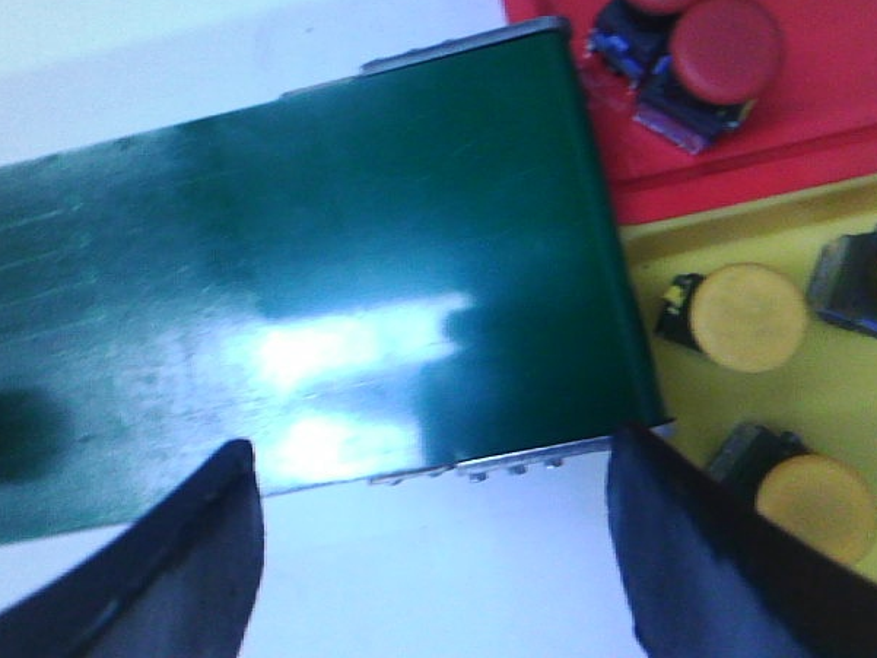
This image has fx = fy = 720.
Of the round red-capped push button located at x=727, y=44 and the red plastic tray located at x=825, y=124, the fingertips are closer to the round red-capped push button.
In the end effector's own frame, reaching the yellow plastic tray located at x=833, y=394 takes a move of 17 centimeters right, 8 centimeters down and 18 centimeters forward.
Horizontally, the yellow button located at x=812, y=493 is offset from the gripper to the right.
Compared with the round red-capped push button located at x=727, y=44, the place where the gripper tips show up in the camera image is lower.
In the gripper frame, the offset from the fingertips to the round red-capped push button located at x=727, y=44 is 10 centimeters right, 6 centimeters up and 17 centimeters forward.
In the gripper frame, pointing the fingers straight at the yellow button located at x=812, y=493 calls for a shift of 12 centimeters right and 8 centimeters down.
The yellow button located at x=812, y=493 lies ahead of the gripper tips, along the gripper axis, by 10 centimeters.
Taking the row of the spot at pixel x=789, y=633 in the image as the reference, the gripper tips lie above it.
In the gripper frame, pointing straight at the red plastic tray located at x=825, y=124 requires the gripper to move up.
